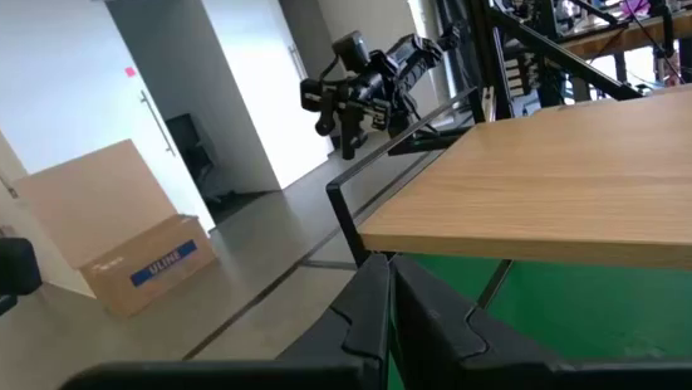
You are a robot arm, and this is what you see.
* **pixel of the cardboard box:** (126, 261)
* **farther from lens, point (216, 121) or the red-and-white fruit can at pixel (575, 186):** not visible
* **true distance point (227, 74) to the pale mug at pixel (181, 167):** not visible
